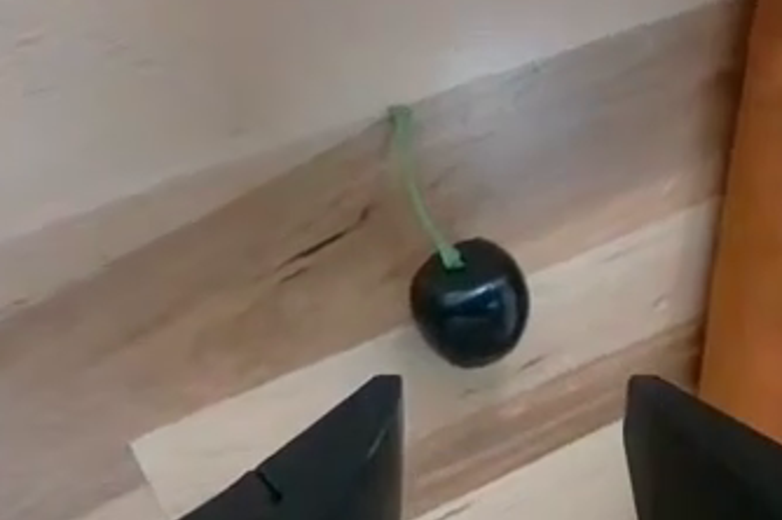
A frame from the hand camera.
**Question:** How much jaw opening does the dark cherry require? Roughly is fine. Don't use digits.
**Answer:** One inch.

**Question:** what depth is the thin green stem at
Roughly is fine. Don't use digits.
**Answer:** Six inches.

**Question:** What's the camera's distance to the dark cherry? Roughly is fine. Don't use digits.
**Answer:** Six inches.

